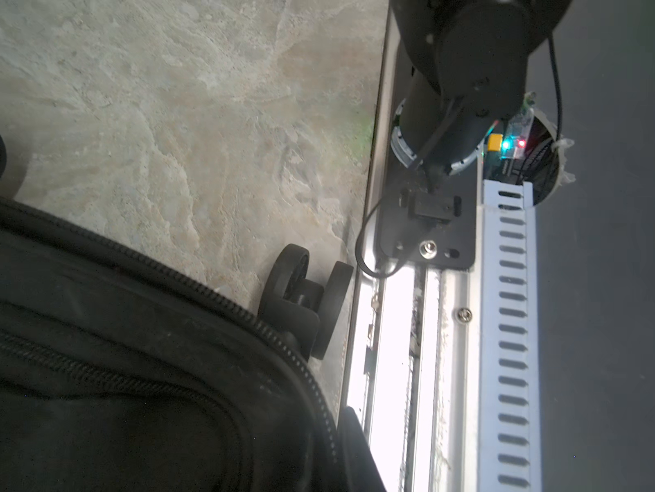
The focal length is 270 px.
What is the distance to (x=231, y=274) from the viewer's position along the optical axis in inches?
7.77

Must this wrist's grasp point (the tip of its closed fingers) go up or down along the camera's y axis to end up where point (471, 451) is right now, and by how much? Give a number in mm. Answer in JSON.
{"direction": "down", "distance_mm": 68}

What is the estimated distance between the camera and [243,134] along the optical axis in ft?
0.74

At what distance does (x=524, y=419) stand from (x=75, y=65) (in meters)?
0.43

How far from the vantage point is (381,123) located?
229 millimetres

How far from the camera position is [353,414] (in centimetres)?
8.4

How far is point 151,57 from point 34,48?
102mm

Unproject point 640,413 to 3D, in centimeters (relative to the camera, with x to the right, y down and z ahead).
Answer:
(20.6, 10.3, 17.5)

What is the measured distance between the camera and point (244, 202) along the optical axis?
0.21m

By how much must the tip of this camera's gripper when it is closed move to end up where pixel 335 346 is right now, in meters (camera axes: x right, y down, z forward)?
(0.004, 0.012, 0.092)

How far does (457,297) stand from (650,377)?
0.444 ft

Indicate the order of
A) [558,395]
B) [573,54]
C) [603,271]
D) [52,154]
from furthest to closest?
[573,54]
[52,154]
[603,271]
[558,395]

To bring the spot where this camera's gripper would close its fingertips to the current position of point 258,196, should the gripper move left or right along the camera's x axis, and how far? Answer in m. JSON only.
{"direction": "left", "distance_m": 0.055}

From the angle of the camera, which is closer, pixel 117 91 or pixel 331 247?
pixel 331 247

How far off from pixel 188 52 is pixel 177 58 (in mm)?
10

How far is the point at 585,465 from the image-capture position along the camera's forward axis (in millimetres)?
167

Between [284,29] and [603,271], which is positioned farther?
[284,29]

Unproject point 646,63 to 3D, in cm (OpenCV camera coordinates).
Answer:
(28.8, -15.4, 25.0)

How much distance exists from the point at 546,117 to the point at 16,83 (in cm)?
44.7

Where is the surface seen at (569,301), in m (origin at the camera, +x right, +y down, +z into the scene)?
(0.173, 0.037, 0.193)

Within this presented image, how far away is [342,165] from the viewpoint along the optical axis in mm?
221

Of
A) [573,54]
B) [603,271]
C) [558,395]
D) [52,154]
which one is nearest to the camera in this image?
[558,395]

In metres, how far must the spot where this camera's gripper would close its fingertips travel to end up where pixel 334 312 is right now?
0.07

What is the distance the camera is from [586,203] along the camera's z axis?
213 mm

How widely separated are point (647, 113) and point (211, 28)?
1.270 feet

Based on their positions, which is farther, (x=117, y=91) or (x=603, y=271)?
(x=117, y=91)

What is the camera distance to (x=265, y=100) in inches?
9.28
